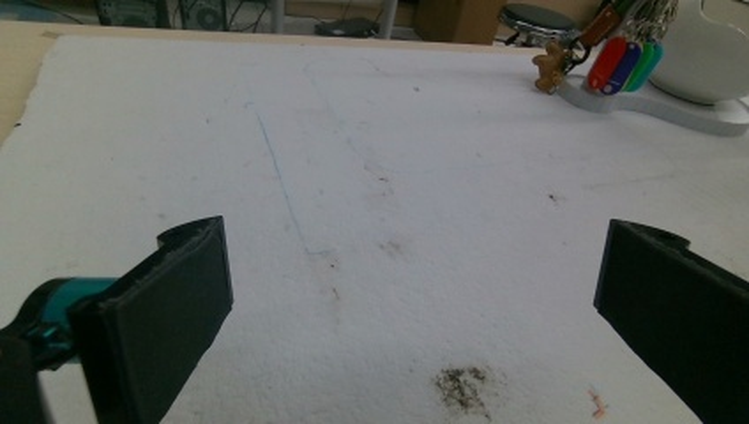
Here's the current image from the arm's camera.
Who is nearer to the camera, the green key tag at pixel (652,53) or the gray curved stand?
The green key tag.
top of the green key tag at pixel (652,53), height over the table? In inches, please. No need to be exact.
3in.
